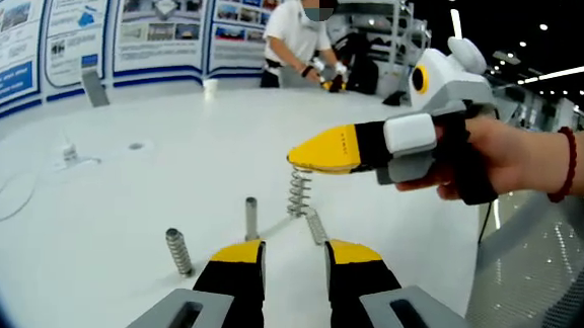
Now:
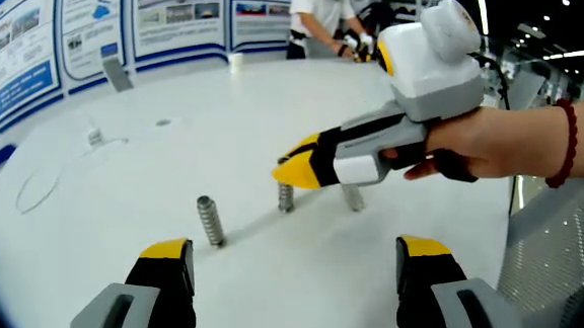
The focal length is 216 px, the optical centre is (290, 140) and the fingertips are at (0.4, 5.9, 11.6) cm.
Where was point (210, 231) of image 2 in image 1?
[178, 261]
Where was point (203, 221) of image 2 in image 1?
[171, 251]
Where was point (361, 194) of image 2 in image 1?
[323, 226]
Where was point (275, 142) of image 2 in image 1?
[244, 174]
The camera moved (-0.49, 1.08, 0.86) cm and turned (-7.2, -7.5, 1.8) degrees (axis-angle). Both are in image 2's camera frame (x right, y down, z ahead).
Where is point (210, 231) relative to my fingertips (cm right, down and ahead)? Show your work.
Match in image 1: (178, 261)
Lens distortion: too large to triangulate
Depth ≈ 16.4 cm
Right of the camera ≈ -6.9 cm
Down from the camera ≈ 7.8 cm
From the fingertips = (right, down, depth) - fingertips = (-6.9, 7.8, 16.4) - (0.4, 5.9, 11.6) = (-7.3, 1.9, 4.8) cm
Between the fingers? no
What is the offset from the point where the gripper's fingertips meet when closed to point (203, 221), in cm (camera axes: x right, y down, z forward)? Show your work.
Match in image 1: (171, 251)
Lens distortion: too large to triangulate
Depth ≈ 15.8 cm
Right of the camera ≈ -7.2 cm
Down from the camera ≈ 6.7 cm
From the fingertips = (right, down, depth) - fingertips = (-7.2, 6.7, 15.8) - (0.4, 5.9, 11.6) = (-7.6, 0.8, 4.2) cm
Between the fingers? no
